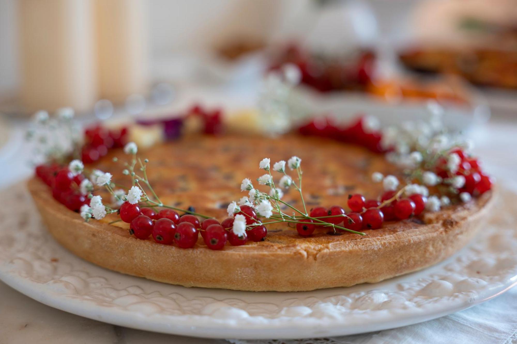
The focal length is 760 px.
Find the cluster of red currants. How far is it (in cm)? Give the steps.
Position in the image: (187, 226)
Edges: (120, 218), (266, 234)
Apparent size = sqrt((266 - 120)**2 + (234 - 218)**2) = 147 px
Actual size ~ 7.3 cm
Depth = focal length * actual size / apparent size = 760 * 7.3 / 147 = 37.7 cm
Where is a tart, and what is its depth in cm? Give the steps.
Position in the image: (281, 246)
Edges: (42, 214), (480, 224)
Apparent size = sqrt((480 - 42)**2 + (224 - 214)**2) = 438 px
Actual size ~ 23.3 cm
Depth = focal length * actual size / apparent size = 760 * 23.3 / 438 = 40.4 cm
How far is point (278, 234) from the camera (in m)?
0.41
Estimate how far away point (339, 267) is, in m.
0.38
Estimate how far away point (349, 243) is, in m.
0.38
